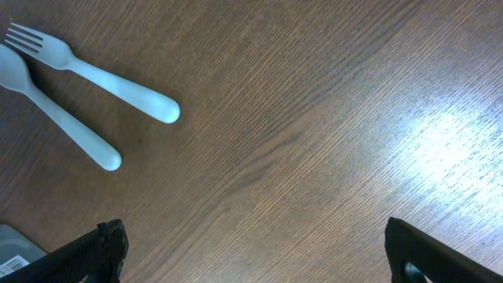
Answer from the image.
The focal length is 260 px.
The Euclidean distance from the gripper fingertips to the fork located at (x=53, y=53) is 24 centimetres.
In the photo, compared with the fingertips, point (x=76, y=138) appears higher.
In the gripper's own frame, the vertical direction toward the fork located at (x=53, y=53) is up.
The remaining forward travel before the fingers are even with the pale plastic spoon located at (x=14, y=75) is 16 centimetres.
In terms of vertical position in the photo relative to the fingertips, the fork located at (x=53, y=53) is further up.
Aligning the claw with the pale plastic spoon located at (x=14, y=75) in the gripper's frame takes 21 centimetres to the left and 3 centimetres up.
